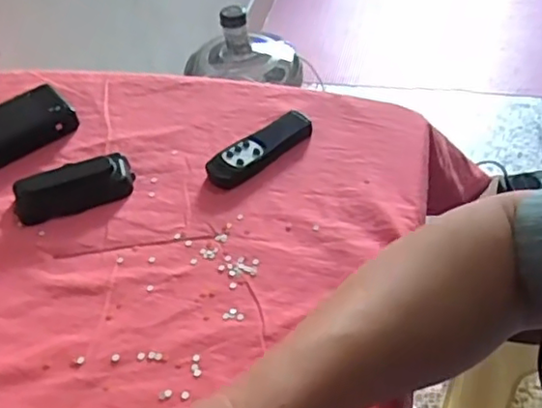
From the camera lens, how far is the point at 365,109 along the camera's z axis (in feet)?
2.109

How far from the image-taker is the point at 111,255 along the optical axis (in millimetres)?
545

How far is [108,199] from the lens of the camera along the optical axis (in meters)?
0.588

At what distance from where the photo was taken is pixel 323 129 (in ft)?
2.066

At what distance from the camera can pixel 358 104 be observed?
0.651m

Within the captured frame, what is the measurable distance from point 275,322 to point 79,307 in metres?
0.161

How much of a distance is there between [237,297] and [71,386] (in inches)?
5.45

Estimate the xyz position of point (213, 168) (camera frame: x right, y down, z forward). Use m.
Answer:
(-0.053, -0.033, 0.586)

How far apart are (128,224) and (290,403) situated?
12.20 inches

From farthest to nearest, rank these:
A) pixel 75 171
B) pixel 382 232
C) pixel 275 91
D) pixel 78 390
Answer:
pixel 275 91
pixel 75 171
pixel 382 232
pixel 78 390

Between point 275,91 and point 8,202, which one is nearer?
point 8,202

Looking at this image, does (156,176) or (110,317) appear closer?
(110,317)

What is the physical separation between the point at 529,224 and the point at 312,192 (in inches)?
8.92

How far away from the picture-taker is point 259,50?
4.791 ft

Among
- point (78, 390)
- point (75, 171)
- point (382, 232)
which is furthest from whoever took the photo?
point (75, 171)

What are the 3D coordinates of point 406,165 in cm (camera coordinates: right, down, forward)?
(12.7, -3.6, 59.0)

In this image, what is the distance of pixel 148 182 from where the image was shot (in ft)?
1.984

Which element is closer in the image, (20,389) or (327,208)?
(20,389)

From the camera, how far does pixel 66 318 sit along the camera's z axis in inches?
19.82

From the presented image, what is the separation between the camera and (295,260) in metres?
0.521

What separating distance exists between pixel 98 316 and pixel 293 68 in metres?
1.135

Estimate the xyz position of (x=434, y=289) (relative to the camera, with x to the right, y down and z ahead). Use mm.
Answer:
(96, 50, 368)

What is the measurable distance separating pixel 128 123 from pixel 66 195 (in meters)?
0.124
